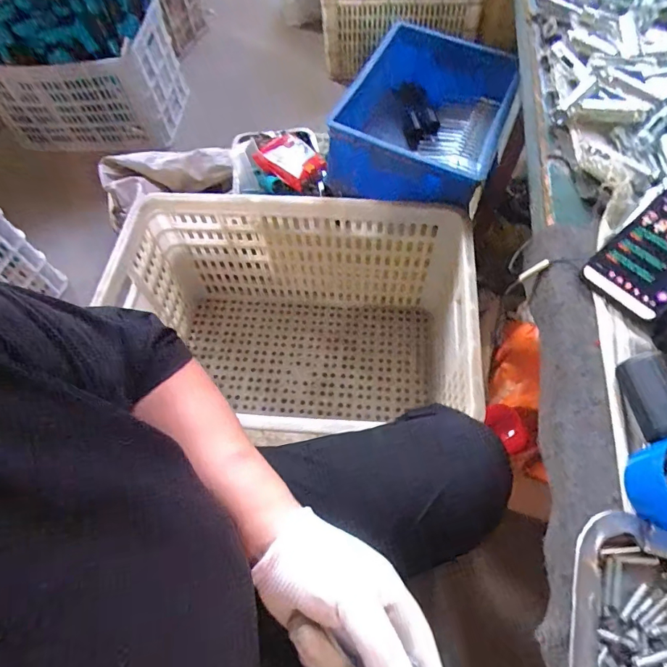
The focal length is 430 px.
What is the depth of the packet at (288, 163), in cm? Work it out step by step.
Edge pixels: (262, 144), (319, 181)
True size ~ 13.2 cm
Apparent size = sqrt((319 - 262)**2 + (181 - 144)**2) = 68 px
Distance = focal length * true size / apparent size = 430 * 13.2 / 68 = 83.5 cm
